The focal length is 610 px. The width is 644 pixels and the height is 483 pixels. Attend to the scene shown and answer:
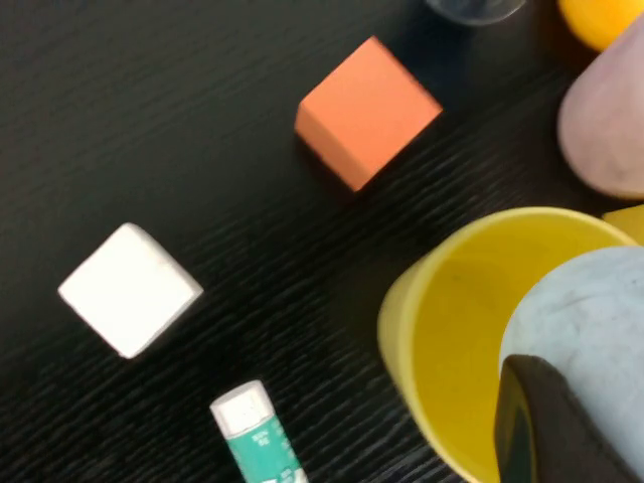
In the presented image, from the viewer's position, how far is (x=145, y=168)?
27.2 cm

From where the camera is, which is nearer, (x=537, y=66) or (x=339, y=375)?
(x=339, y=375)

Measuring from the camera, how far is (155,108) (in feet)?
0.910

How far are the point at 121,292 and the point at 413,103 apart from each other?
139 millimetres

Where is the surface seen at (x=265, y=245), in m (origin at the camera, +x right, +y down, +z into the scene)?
(-0.026, -0.001, 0.272)

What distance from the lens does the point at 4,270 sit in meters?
0.259

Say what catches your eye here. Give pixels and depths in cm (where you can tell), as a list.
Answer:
- blue cup (584, 312)
- yellow cup (448, 322)
- orange cube (367, 111): 24.8 cm

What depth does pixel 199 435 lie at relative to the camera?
0.256 meters

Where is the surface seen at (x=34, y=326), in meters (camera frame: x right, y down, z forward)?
(-0.120, 0.033, 0.256)

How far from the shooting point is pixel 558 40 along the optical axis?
30.2 cm

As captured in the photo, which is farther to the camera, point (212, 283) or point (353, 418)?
point (212, 283)

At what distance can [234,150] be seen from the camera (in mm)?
278

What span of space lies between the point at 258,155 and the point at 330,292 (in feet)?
0.231

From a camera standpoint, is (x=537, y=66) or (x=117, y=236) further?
(x=537, y=66)

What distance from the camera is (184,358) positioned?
26.0 centimetres

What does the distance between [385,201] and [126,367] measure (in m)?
0.134

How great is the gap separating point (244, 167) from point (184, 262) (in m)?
0.050

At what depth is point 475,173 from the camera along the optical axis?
28.8 cm
